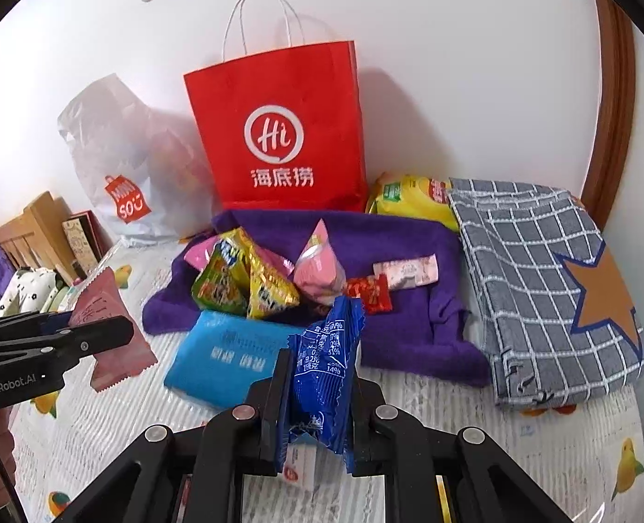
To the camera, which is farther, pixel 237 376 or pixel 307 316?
pixel 307 316

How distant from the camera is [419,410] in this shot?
217mm

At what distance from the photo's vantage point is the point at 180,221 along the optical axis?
0.436 m

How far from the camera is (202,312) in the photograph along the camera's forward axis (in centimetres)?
25.8

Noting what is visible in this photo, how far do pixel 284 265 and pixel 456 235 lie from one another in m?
0.233

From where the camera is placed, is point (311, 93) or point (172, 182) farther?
point (172, 182)

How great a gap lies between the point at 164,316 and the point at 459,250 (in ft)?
1.231

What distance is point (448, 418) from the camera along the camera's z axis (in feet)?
0.678

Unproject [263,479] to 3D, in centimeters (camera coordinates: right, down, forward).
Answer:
(-4.8, 17.8, 18.2)

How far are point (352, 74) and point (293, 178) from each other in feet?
0.549

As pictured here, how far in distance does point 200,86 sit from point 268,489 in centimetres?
45.8

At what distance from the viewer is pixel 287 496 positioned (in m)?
0.169

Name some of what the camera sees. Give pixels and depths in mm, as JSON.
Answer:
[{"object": "blue tissue pack", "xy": [235, 358], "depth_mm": 211}, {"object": "blue snack packet", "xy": [323, 368], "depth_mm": 86}]

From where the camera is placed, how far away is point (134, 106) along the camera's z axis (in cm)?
32.4

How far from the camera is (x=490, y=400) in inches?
8.30

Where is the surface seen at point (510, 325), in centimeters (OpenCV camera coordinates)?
(17.6, 5.6, 22.0)

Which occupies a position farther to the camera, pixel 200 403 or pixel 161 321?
pixel 161 321

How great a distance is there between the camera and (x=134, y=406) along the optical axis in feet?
0.765
